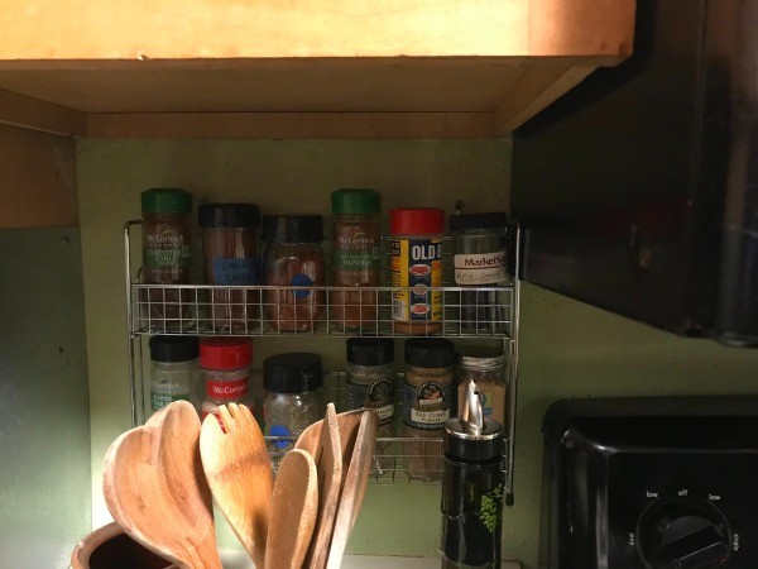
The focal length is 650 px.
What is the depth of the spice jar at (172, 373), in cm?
82.4
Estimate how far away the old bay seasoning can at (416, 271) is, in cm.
77.1
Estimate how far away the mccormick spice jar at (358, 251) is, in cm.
80.1
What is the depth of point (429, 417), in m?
0.803
